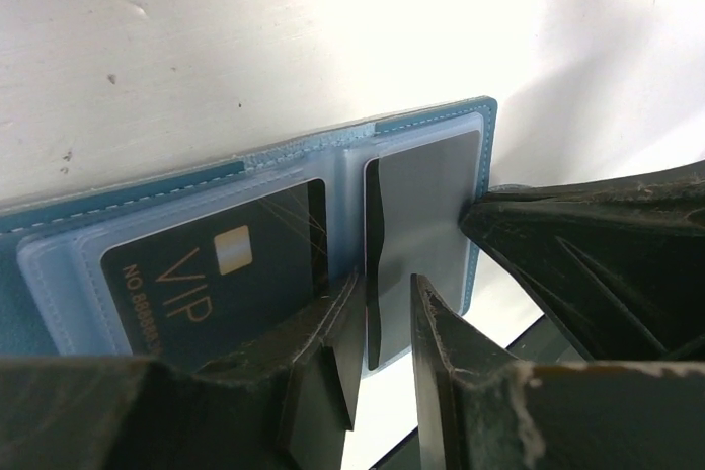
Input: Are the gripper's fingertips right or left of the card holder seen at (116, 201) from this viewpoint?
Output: right
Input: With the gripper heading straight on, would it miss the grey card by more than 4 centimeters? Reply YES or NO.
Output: NO
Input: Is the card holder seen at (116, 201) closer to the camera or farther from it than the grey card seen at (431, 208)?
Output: closer
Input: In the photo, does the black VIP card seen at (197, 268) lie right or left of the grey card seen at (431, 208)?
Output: left
